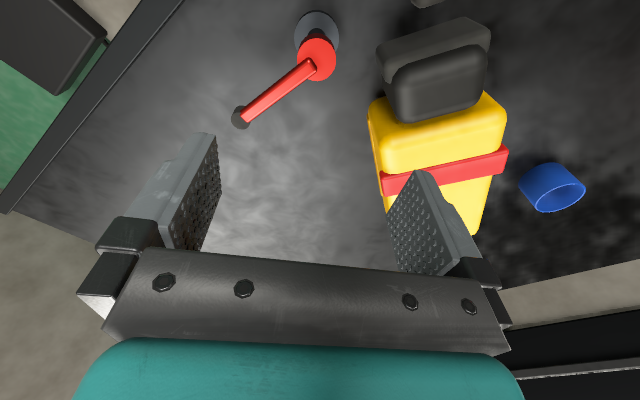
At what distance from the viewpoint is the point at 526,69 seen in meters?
0.313

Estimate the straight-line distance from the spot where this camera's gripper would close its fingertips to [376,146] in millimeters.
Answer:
201

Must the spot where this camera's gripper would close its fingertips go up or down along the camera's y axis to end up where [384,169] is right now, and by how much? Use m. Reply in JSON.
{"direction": "up", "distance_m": 0.026}

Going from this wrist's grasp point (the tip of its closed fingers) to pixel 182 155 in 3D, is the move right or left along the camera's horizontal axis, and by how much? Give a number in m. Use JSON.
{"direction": "left", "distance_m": 0.050}

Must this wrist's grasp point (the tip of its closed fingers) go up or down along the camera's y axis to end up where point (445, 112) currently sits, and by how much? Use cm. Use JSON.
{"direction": "up", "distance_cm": 7.8}

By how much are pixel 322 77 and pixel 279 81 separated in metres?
0.041

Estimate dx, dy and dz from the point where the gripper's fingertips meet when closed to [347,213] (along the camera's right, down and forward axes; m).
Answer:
(0.060, 0.037, 0.380)

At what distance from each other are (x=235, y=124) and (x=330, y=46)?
0.124 m

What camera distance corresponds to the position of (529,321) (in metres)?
1.089

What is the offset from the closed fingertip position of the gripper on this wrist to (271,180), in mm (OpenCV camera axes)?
(-83, -25, 313)

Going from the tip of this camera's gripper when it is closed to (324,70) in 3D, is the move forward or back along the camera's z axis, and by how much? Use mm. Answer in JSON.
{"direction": "forward", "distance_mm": 104}

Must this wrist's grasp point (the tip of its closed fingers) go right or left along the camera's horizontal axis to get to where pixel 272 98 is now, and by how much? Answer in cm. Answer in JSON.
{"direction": "left", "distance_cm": 4.4}

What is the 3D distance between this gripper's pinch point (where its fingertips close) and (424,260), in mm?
65

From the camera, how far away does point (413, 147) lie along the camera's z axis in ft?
0.869

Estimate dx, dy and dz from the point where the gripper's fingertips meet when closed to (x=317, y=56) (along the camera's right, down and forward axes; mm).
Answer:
(1, -121, 95)

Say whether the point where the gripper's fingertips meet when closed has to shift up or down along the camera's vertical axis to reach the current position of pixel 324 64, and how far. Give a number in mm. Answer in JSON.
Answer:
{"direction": "up", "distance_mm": 116}

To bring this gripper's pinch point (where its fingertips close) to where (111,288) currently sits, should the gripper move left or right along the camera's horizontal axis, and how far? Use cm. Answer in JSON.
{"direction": "left", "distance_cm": 4.7}

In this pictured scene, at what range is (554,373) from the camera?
0.913 meters

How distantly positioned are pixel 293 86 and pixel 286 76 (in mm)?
11

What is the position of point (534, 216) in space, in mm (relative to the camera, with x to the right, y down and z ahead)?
(451, 35, 523)
